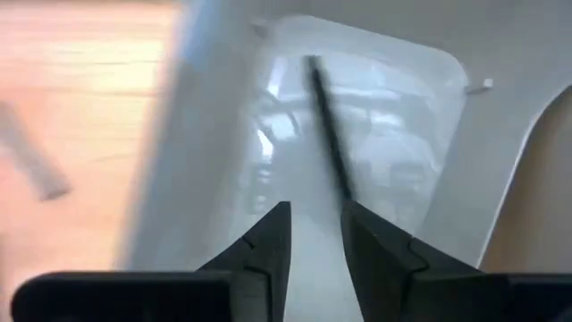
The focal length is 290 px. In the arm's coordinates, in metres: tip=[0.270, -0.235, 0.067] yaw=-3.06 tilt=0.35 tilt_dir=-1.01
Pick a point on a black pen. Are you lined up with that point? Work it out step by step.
Black pen: pixel (325, 134)
Going straight down, the gripper lands at: (323, 187)
Error right in the picture ≈ 0.002 m
Error up in the picture ≈ 0.032 m
Picture right, in the arm's axes = (cos(yaw), sin(yaw)) = (cos(-3.06), sin(-3.06)) = (-0.997, -0.082)
Picture up, in the arm's axes = (-sin(yaw), cos(yaw)) = (0.082, -0.997)
Move = error right * picture right + error up * picture up = 0.002 * (-0.997, -0.082) + 0.032 * (0.082, -0.997) = (0.001, -0.032) m
Target = tip + move = (0.270, -0.235) + (0.001, -0.032) = (0.271, -0.267) m
Distance to move = sqrt(0.001^2 + (-0.032)^2) = 0.032 m
Lined up (within 0.02 m)? 0.032 >= 0.02, so no
